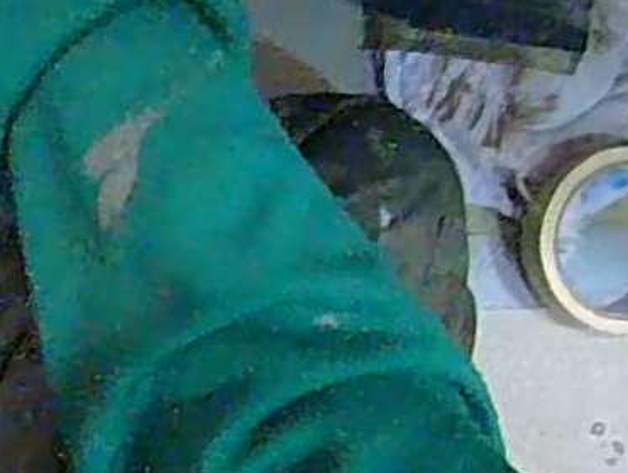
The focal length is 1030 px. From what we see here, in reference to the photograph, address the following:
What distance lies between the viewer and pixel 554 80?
56.4 cm

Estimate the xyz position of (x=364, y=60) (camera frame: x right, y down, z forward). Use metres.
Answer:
(0.027, -0.094, 0.567)

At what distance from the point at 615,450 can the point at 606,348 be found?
5.8cm

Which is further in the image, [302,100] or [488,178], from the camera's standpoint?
[488,178]

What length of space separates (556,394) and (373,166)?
0.217 metres

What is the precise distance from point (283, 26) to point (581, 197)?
185 millimetres

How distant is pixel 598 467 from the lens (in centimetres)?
58.3

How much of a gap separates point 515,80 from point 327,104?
0.480 feet

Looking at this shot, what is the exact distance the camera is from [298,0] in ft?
1.870

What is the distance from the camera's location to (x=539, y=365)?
58.1 centimetres

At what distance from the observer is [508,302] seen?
0.575 m

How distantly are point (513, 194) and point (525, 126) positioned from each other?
0.036 metres

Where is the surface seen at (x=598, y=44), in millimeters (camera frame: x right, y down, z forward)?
(151, -102, 579)

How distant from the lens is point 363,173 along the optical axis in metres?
0.435

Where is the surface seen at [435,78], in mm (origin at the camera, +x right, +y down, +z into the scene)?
(63, -82, 560)

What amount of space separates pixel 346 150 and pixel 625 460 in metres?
0.268

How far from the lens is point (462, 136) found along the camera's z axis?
0.562 m

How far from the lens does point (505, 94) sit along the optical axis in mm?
562

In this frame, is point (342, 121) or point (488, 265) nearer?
point (342, 121)

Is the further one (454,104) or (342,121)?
(454,104)

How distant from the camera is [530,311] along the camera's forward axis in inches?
22.70
